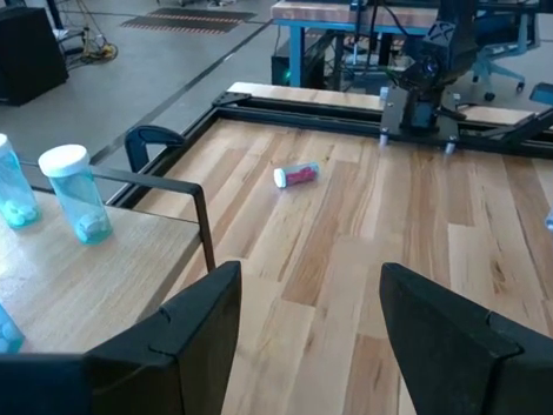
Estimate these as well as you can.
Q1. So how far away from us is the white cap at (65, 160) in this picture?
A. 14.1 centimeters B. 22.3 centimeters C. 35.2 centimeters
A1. B. 22.3 centimeters

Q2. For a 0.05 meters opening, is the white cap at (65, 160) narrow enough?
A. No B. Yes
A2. B. Yes

